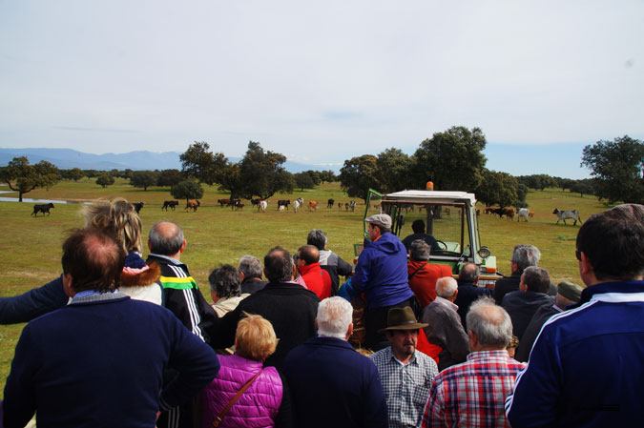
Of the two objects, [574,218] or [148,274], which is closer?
[148,274]

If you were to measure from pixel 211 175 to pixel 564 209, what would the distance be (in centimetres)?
4732

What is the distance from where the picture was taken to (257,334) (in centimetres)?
265

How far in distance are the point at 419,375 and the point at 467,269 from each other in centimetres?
282

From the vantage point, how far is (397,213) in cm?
873

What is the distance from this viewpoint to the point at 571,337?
1.57 metres

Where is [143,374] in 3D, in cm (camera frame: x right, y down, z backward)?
(-83, 74, -183)

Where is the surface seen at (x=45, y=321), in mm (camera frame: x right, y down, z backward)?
(-1216, 474, -1734)

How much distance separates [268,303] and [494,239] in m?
22.6

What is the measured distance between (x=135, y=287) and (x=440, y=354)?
9.48 feet

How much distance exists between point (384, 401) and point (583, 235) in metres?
1.56

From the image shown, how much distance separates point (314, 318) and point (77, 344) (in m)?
1.99

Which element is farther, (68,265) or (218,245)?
(218,245)

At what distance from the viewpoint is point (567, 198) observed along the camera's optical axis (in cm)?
7356

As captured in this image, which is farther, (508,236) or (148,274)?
(508,236)

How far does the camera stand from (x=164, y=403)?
7.08 feet

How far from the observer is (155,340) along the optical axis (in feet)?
6.15

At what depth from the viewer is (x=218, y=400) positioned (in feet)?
8.70

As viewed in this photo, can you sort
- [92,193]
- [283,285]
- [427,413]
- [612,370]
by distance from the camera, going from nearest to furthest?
[612,370], [427,413], [283,285], [92,193]

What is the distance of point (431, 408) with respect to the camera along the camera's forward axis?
7.63 feet

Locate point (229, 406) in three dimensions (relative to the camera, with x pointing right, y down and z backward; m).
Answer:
(-0.61, 1.27, -2.60)

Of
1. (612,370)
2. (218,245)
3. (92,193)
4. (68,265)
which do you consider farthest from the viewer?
(92,193)

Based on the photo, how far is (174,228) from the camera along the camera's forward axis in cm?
327
